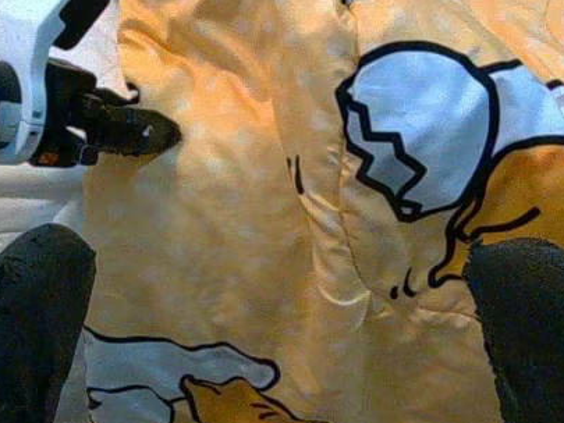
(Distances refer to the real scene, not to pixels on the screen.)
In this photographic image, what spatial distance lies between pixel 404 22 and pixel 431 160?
0.080 m

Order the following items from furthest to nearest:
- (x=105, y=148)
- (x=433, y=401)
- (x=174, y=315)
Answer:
(x=433, y=401) > (x=174, y=315) > (x=105, y=148)

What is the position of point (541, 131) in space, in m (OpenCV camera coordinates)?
(0.147, -0.046, 0.335)

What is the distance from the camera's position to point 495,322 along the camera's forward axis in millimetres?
95

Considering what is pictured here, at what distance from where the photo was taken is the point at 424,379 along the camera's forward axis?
1.577 ft

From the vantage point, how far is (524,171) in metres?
0.343

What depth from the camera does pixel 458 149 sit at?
0.337 m

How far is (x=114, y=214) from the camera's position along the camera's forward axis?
14.68 inches

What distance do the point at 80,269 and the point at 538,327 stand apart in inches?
2.82

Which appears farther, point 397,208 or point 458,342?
point 458,342

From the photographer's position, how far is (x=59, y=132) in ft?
0.964

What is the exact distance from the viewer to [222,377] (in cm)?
45.8

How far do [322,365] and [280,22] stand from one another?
0.243 m

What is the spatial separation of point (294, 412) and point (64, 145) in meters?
0.286

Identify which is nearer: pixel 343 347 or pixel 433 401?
pixel 343 347

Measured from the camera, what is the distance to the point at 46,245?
3.43 inches

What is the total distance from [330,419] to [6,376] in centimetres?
43.4

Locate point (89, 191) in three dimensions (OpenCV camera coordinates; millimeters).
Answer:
(-129, -13, 372)

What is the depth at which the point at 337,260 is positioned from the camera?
370mm

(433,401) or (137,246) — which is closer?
(137,246)

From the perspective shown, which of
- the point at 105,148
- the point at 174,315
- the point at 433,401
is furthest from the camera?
the point at 433,401

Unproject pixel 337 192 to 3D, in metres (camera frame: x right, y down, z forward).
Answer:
(0.033, -0.011, 0.347)

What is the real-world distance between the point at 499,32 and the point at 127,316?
327 mm
